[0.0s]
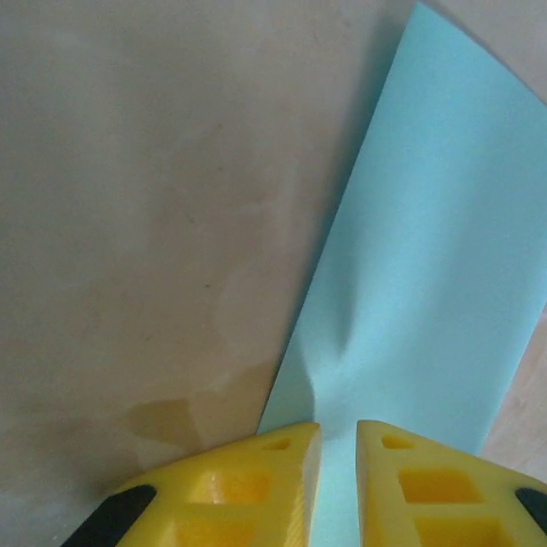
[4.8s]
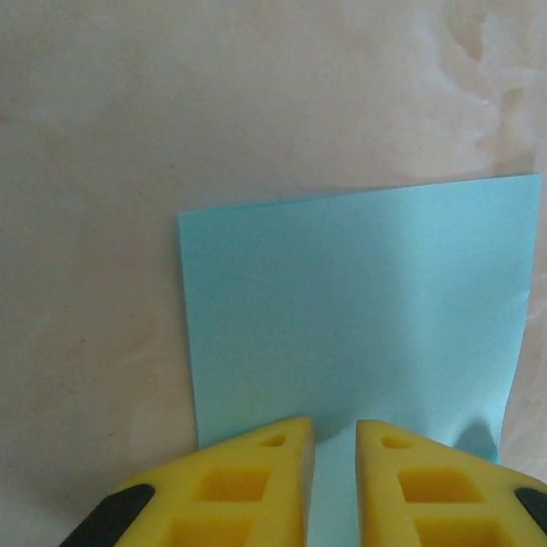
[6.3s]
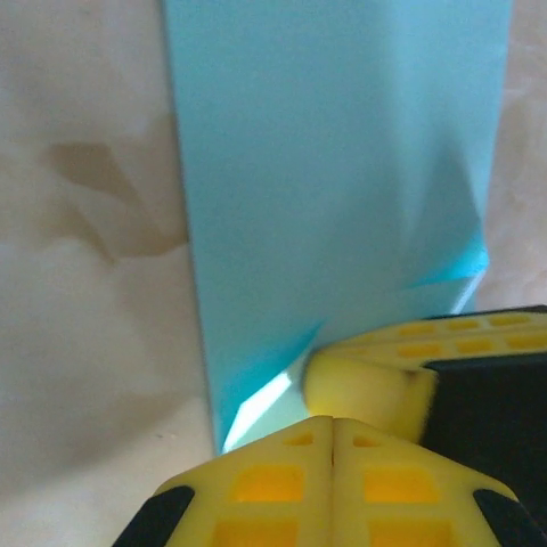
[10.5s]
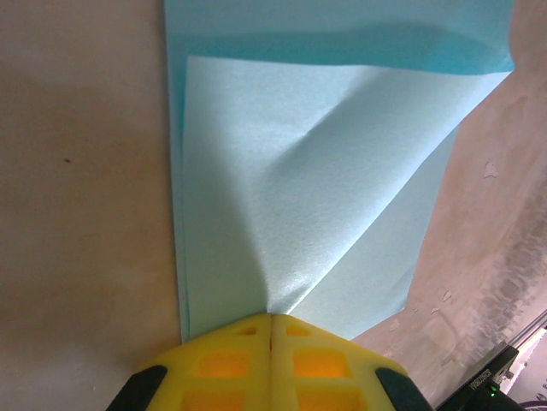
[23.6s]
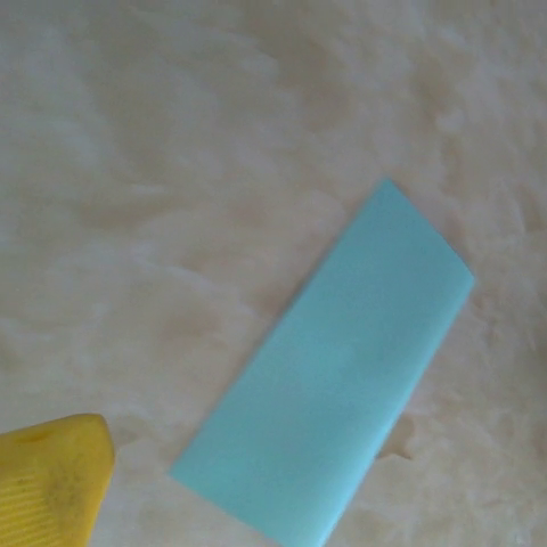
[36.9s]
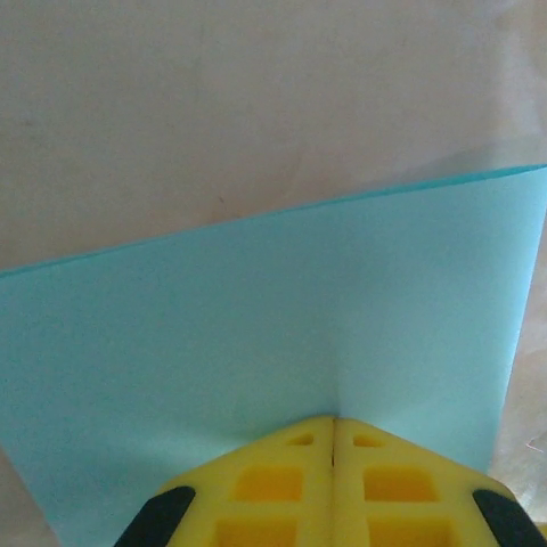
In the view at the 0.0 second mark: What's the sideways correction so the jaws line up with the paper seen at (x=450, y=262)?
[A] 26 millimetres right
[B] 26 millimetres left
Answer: A
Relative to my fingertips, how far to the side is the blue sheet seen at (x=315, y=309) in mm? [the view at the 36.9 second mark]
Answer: 3 millimetres left
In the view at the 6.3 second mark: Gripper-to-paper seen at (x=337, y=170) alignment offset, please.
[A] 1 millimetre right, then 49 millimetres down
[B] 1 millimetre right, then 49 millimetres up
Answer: B
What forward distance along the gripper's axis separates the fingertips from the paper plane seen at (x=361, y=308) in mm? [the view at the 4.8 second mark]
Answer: 12 millimetres
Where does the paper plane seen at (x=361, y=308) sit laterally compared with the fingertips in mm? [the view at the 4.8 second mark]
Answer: 6 millimetres right
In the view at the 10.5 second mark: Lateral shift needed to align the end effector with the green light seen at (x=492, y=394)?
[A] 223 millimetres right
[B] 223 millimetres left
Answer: A
